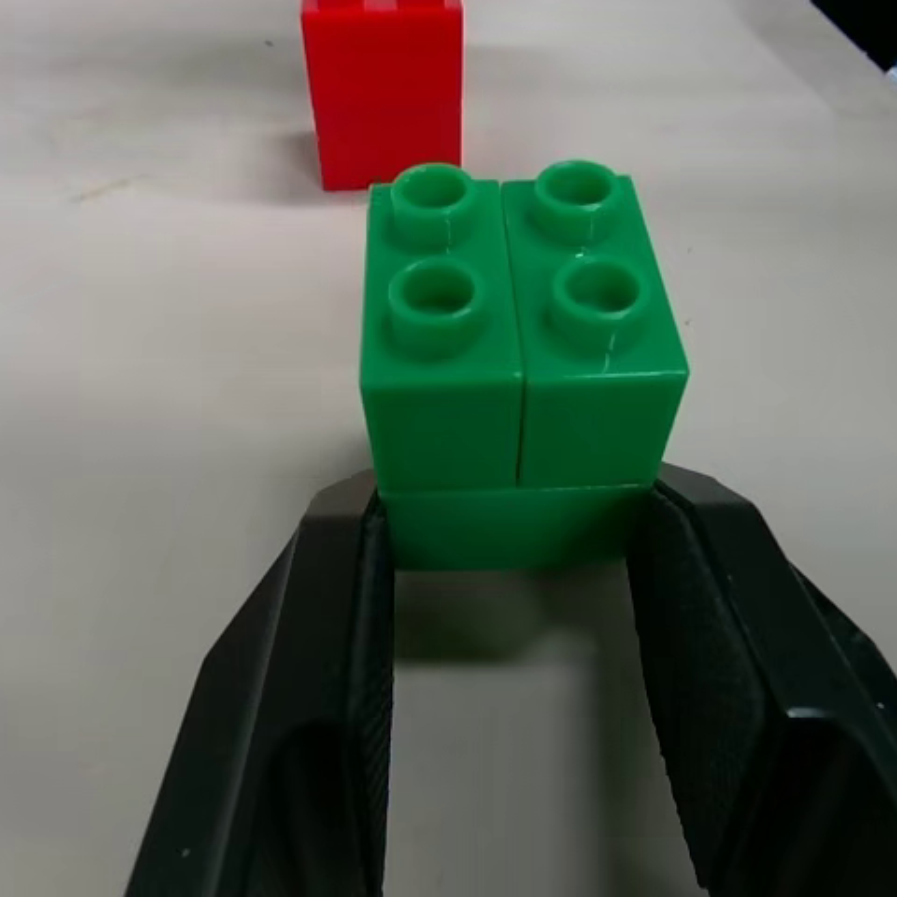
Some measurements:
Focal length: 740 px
width across the green cube at <512, 365>	33 millimeters
object length the green cube at <512, 365>	49 millimeters
the green cube at <512, 365> z-depth	74 millimeters
